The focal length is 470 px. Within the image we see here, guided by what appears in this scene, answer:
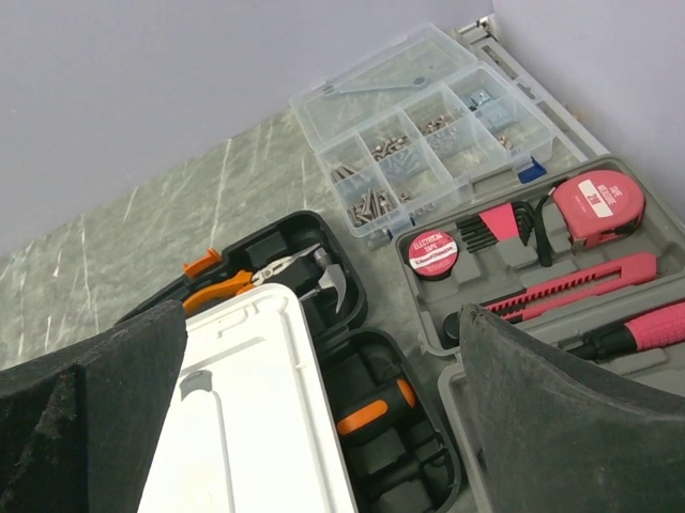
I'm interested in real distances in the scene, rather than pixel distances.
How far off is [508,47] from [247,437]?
1.767 ft

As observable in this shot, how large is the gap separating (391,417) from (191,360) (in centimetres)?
18.0

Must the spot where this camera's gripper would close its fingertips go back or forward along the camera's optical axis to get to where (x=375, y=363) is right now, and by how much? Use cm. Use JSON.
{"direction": "forward", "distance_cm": 22.3}

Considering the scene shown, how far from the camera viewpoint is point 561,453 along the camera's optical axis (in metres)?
0.080

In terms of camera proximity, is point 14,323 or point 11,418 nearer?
point 11,418

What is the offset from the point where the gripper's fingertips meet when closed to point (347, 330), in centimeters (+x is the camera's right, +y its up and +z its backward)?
(1.1, -4.2, -22.6)

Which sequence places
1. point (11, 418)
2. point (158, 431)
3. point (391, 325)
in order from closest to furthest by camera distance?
point (11, 418) → point (158, 431) → point (391, 325)

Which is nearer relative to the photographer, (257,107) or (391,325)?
(391,325)

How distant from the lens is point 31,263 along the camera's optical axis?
63.5 cm

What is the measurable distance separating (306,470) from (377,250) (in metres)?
0.206

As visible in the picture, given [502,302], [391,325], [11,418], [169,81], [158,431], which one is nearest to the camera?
[11,418]

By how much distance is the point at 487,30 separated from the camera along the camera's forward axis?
0.595 m

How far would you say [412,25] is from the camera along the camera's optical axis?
1.921 feet

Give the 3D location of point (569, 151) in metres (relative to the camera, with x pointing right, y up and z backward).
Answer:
(0.212, 0.098, -0.432)

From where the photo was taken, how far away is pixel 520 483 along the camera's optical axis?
0.321 ft

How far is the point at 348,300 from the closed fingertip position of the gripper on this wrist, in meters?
0.248

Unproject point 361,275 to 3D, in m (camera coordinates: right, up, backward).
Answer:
(0.017, -0.017, -0.434)

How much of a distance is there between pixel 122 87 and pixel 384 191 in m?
0.346

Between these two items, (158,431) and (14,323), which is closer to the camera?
(158,431)

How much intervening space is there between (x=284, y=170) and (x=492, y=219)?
26.3cm

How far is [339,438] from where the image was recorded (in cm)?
32.4

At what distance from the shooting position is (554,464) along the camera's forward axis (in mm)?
82

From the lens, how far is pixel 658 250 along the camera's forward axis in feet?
1.129

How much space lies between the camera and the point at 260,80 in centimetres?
58.6

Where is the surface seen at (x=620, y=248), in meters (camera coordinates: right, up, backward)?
(0.213, 0.006, -0.355)

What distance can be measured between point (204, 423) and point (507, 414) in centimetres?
31.1

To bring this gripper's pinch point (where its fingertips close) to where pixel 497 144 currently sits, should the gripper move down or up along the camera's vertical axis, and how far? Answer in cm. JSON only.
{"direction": "up", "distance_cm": 11.8}
